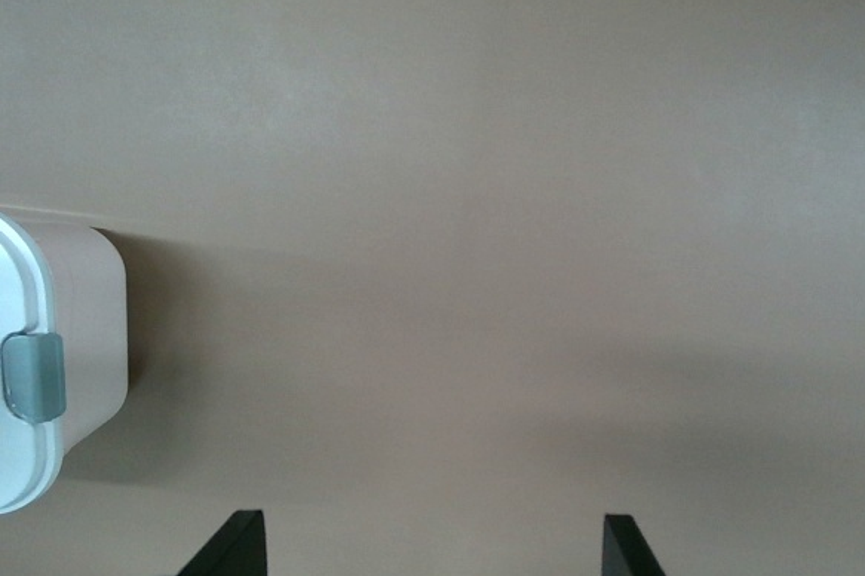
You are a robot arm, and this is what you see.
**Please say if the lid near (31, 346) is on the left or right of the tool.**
left

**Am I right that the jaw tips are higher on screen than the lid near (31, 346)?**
no

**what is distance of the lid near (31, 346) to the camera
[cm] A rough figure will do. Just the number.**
41

